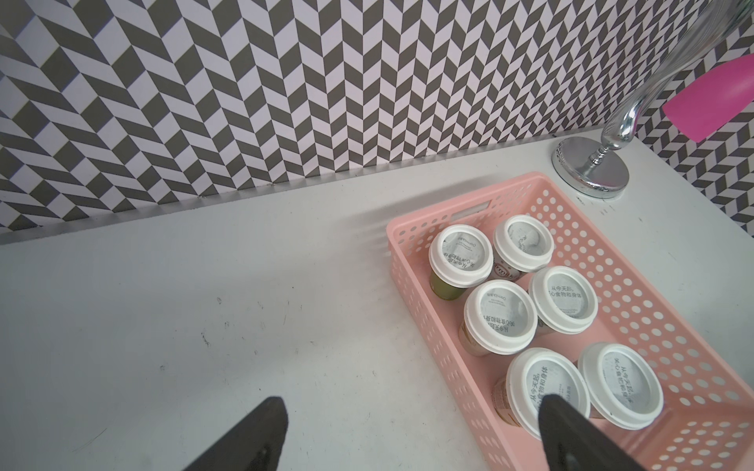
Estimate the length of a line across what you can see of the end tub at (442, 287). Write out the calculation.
Real size ≈ 7.1 cm
Edges: (429, 263), (493, 259)
Size in the image = √((493 - 429)² + (263 - 259)²) = 64 px
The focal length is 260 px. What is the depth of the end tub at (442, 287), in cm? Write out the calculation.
Depth = focal length × real size / size in the image = 260 × 7.1 / 64 = 28.8 cm
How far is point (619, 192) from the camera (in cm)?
50.8
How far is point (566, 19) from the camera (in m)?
0.409
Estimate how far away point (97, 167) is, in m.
0.315
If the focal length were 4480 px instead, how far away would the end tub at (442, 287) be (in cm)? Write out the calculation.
Depth = focal length × real size / size in the image = 4480 × 7.1 / 64 = 497.0 cm
